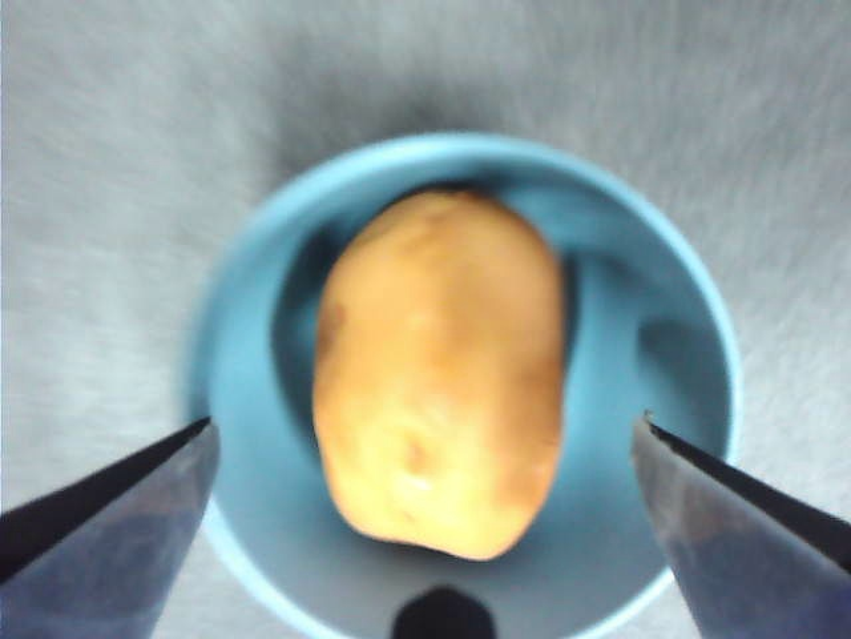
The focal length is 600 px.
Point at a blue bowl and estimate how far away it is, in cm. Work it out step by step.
Position in the image: (665, 346)
Edge pixels: (189, 386), (741, 386)
Size in the image = 741 − 189 = 552 px
Actual size ≈ 12.8 cm
Depth = focal length × actual size ÷ size in the image = 600 × 12.8 ÷ 552 = 13.9 cm
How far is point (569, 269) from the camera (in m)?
0.173
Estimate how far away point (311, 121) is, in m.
0.172
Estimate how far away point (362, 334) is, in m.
0.144
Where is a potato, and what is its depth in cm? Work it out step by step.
Position in the image: (439, 366)
Edge pixels: (433, 549), (443, 191)
Size in the image = √((443 − 433)² + (549 − 191)²) = 358 px
Actual size ≈ 8.7 cm
Depth = focal length × actual size ÷ size in the image = 600 × 8.7 ÷ 358 = 14.6 cm
